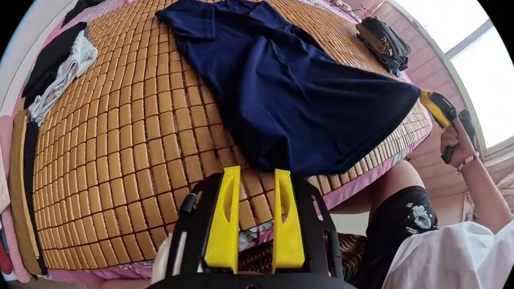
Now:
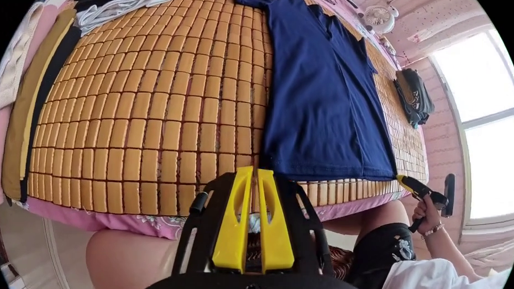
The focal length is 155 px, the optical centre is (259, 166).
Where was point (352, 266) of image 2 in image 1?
[364, 255]
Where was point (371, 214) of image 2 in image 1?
[378, 185]
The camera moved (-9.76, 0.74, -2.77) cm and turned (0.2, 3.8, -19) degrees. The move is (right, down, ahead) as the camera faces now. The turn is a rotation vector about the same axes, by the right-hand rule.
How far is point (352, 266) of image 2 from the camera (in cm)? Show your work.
In image 1: (364, 255)
Lens distortion: too large to triangulate
Depth ≈ 30.6 cm
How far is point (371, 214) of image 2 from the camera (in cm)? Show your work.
In image 1: (378, 185)
Lens distortion: too large to triangulate
Depth ≈ 44.4 cm
